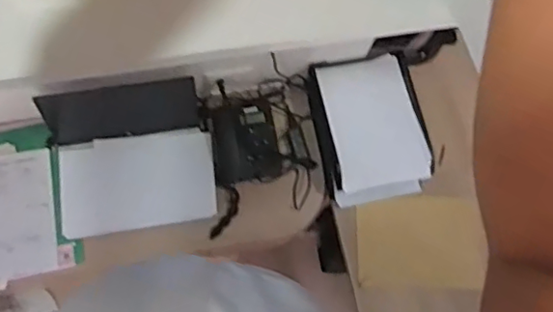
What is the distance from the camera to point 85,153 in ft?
4.655

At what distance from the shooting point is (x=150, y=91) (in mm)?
1423

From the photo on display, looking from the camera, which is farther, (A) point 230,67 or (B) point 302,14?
(A) point 230,67

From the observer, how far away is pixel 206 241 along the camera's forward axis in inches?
55.04

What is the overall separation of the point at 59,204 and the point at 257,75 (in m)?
0.579

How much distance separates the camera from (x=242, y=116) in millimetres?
1452

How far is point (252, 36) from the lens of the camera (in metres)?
0.579

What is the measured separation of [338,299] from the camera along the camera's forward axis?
6.822 ft

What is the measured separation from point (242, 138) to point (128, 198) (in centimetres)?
32.0

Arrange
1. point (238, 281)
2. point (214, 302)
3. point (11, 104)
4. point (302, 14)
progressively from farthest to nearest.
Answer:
point (11, 104) → point (302, 14) → point (238, 281) → point (214, 302)

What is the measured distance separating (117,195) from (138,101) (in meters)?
0.238

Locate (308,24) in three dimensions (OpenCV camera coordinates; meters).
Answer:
(0.032, -0.134, 0.594)

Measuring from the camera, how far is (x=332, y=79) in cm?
142.2

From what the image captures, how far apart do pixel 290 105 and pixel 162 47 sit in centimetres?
97.2

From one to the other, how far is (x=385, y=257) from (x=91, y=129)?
778 mm

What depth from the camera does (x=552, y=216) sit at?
32.3 centimetres

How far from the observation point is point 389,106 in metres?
1.362

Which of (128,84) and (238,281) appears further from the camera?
(128,84)

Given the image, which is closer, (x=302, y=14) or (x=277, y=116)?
(x=302, y=14)

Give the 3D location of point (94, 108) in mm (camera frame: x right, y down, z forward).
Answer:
(-448, -116, 1410)

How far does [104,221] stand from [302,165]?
509mm

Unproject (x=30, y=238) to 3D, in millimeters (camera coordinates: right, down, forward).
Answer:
(-587, 196, 1369)

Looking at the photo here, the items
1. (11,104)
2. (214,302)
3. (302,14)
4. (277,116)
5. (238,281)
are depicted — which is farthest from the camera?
(277,116)
